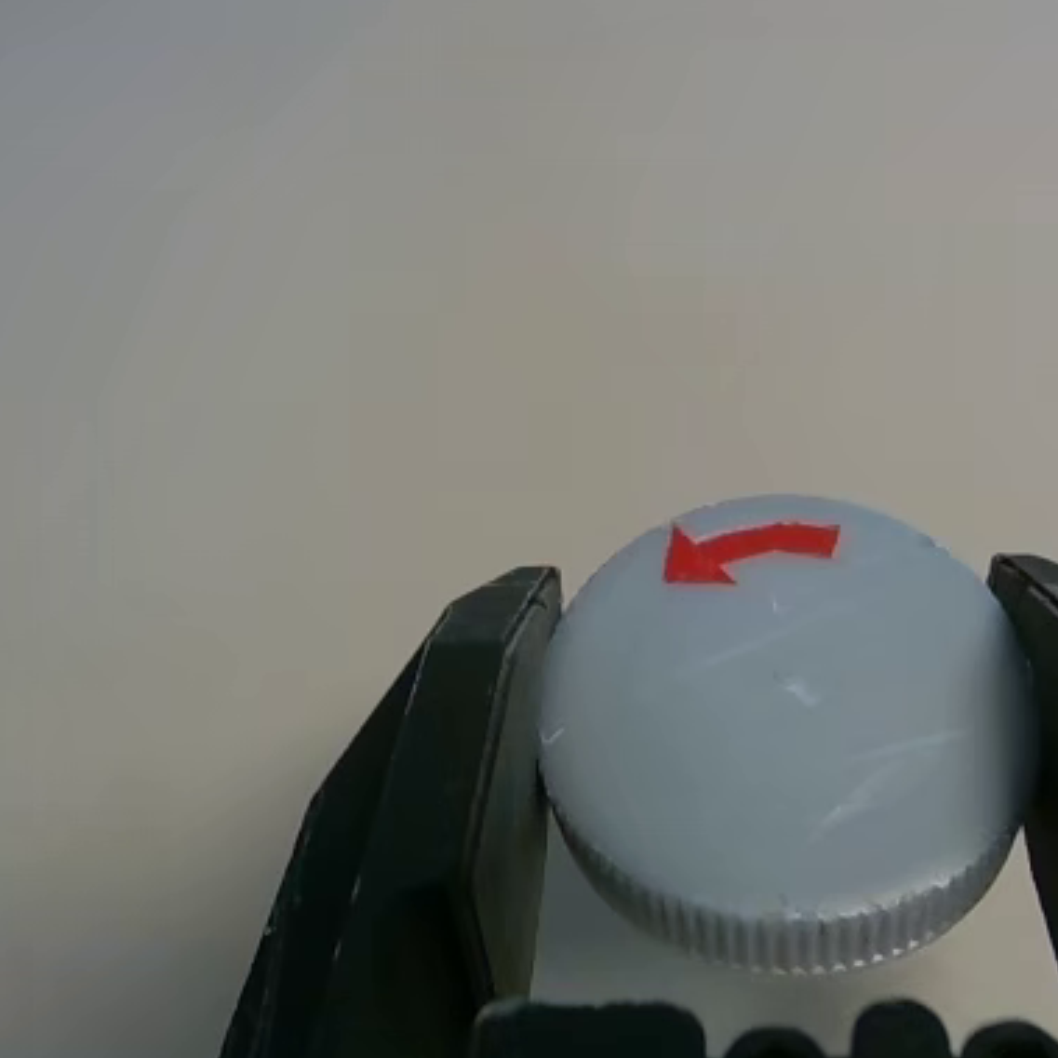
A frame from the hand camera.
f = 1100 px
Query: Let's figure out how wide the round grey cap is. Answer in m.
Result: Edge to edge, the round grey cap spans 0.046 metres.
